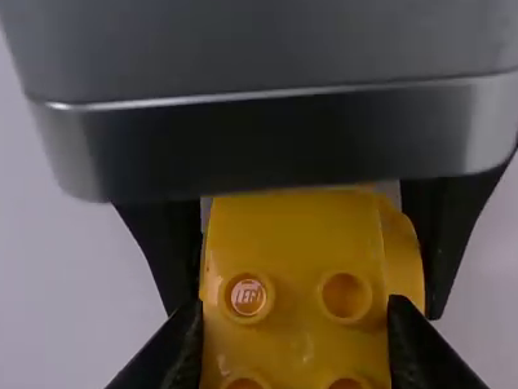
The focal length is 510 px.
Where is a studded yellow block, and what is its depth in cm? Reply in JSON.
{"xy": [296, 344], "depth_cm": 8.1}
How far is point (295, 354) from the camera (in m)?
0.081
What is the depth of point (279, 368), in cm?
8.0
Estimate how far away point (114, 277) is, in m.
0.151
